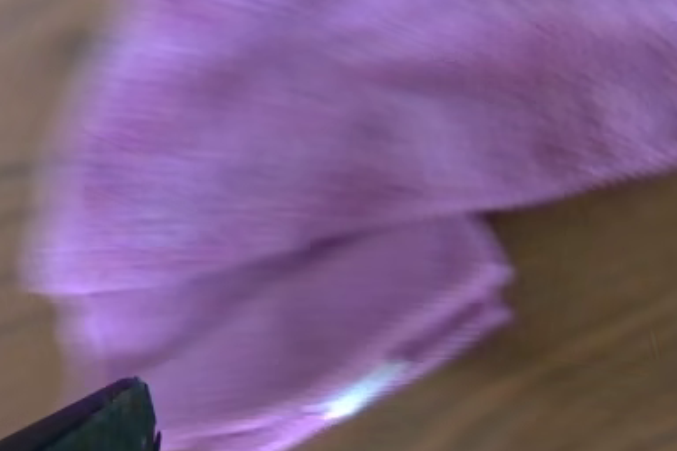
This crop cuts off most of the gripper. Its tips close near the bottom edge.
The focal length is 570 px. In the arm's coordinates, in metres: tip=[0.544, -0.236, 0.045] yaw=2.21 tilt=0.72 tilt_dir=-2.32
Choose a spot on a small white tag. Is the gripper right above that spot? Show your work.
Small white tag: at (355, 399)
Going straight down, the gripper lands at: (448, 418)
Gap right in the image: about -0.024 m
Gap up in the image: about 0.005 m
Image right, in the arm's axes = (cos(yaw), sin(yaw)) = (cos(2.21), sin(2.21)) = (-0.597, 0.803)
Image up, in the arm's axes = (-sin(yaw), cos(yaw)) = (-0.803, -0.597)
Move = gap right * image right + gap up * image up = -0.024 * (-0.597, 0.803) + 0.005 * (-0.803, -0.597) = (0.010, -0.022) m
New position = tip + move = (0.544, -0.236) + (0.010, -0.022) = (0.554, -0.258) m
Length of the move = sqrt(0.010^2 + (-0.022)^2) = 0.024 m
Lined up (within 0.02 m)? 0.024 >= 0.02, so no
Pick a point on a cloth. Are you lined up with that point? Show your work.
Cloth: at (381, 73)
Going straight down, the gripper lands at: (448, 418)
Gap right in the image: about -0.018 m
Gap up in the image: about 0.095 m
Image right, in the arm's axes = (cos(yaw), sin(yaw)) = (cos(2.21), sin(2.21)) = (-0.597, 0.803)
Image up, in the arm's axes = (-sin(yaw), cos(yaw)) = (-0.803, -0.597)
Move = gap right * image right + gap up * image up = -0.018 * (-0.597, 0.803) + 0.095 * (-0.803, -0.597) = (-0.066, -0.071) m
New position = tip + move = (0.544, -0.236) + (-0.066, -0.071) = (0.478, -0.307) m
Length of the move = sqrt((-0.066)^2 + (-0.071)^2) = 0.097 m
Lined up (within 0.02 m)? 0.097 >= 0.02, so no
